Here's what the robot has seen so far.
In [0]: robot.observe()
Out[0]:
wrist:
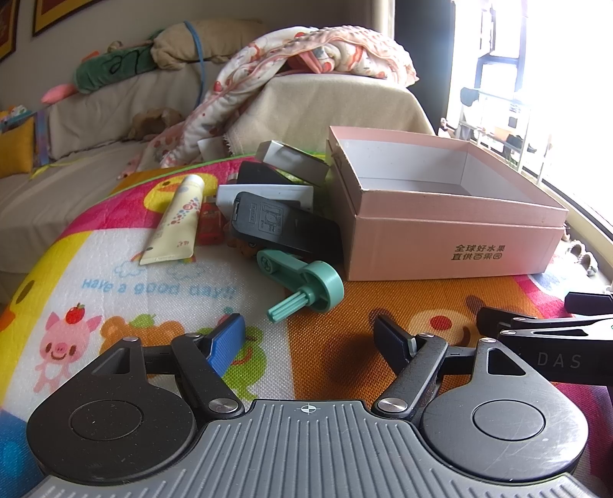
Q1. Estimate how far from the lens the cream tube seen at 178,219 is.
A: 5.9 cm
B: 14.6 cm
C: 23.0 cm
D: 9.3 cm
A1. C

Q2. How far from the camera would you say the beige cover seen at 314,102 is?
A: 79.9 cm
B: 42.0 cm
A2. B

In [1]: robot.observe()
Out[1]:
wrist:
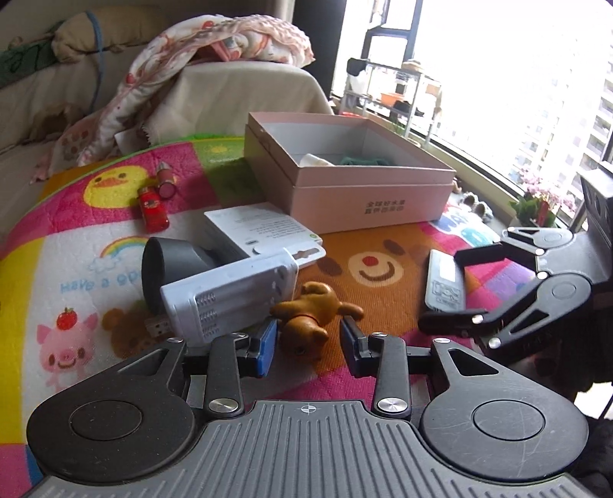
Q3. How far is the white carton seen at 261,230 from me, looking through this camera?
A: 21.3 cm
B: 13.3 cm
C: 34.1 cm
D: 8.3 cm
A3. A

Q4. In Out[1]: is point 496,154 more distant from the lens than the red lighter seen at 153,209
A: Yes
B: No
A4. A

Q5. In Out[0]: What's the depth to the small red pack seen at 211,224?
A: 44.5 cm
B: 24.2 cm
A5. B

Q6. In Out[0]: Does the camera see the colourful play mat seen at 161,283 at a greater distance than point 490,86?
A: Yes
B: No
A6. B

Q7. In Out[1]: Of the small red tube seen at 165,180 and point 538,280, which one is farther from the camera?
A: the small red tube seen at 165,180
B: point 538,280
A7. A

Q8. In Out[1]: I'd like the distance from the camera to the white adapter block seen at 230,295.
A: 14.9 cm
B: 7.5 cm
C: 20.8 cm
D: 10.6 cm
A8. A

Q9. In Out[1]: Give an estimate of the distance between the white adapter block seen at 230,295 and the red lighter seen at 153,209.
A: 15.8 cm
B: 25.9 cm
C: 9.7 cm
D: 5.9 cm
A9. A

